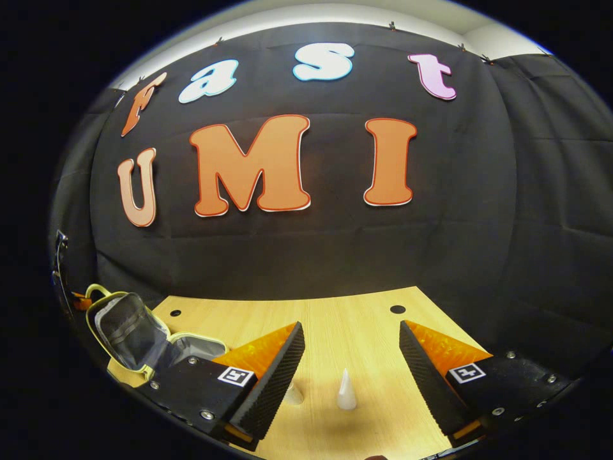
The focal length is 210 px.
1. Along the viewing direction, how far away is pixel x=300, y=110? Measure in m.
Approximately 0.495 m.
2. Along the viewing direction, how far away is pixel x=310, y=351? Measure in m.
Approximately 0.453 m.
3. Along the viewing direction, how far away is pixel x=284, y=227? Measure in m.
Approximately 0.613 m.
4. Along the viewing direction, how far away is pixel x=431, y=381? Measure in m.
Approximately 0.059 m.
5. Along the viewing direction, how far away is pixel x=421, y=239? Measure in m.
Approximately 0.631 m.
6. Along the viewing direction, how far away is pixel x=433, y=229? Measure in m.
Approximately 0.620 m.
